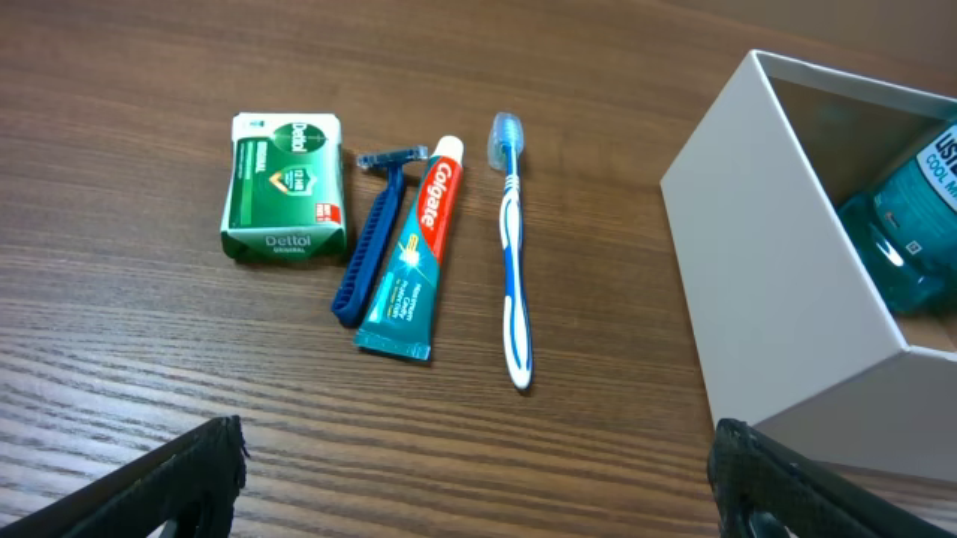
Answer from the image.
What lateral offset separates the toothpaste tube seen at (394,334) from the gripper's fingertips? Answer in cm.
Left: 3.9 centimeters.
Say the depth of the toothbrush seen at (506,136). Answer in cm.
About 30.6 centimeters.
how far forward along the gripper's pointing direction is the toothpaste tube seen at (394,334) relative to the finger tips
Answer in cm.
About 11.9 centimeters.
For alignment with the toothbrush seen at (506,136), how should the TCP move across and up or down in its own frame? Answer in cm.
Right: 1.7 centimeters, then up: 1.3 centimeters.
Check whether the end effector's approach axis comes within 3.1 centimeters of the blue razor seen at (350,301). Yes or no?
No.
Give the along-axis distance from the fingertip plane to the blue razor seen at (350,301). Answer in cm.
About 12.8 centimeters.
